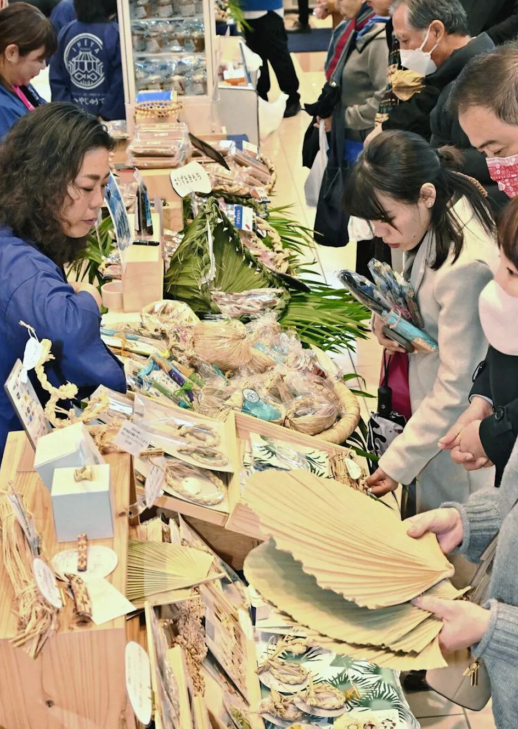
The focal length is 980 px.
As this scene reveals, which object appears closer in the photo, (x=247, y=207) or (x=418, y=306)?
(x=418, y=306)

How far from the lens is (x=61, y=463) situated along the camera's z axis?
69.6 inches

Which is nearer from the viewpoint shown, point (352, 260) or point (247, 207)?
point (247, 207)

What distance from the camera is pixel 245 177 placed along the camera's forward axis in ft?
17.2

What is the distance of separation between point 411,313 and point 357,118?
8.27ft

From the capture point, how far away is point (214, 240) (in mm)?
4234

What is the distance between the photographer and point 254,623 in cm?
252

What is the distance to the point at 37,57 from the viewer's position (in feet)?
14.0

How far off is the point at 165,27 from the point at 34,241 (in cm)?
343

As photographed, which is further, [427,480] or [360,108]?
[360,108]

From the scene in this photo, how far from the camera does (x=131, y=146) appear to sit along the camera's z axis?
15.4 feet

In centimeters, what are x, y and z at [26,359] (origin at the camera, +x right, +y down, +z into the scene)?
(-47, -1, 200)

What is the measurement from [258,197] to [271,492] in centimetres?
355

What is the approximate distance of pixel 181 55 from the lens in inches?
219

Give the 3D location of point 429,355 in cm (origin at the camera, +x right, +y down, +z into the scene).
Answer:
(50, -3, 286)

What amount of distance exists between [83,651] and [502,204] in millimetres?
2260

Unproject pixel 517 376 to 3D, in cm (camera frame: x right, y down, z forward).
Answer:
(63, 3, 238)

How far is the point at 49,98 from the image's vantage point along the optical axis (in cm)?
994

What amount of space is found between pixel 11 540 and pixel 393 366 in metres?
1.70

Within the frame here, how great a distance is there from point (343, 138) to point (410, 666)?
406cm

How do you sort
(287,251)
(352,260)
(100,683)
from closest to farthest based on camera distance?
(100,683), (287,251), (352,260)

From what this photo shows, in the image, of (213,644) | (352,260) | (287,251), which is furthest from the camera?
(352,260)

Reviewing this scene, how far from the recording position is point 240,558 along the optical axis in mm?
2662
